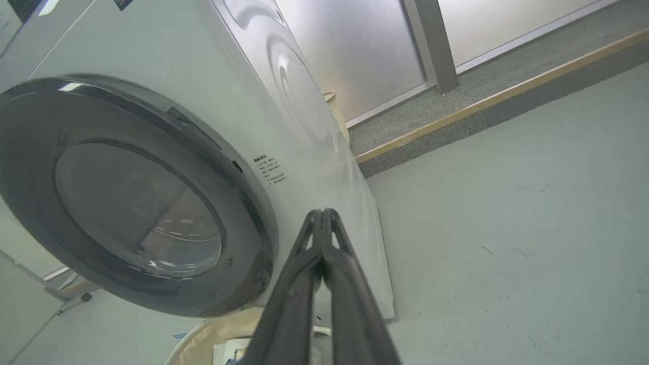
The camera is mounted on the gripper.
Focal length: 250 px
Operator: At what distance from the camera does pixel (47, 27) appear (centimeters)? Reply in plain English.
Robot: Pixel (47, 27) sits 28.4 cm from the camera.
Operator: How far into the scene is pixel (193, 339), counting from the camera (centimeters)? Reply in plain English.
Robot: From the viewpoint of this photo, pixel (193, 339) is 54.6 cm away.
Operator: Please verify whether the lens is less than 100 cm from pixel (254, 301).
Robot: yes
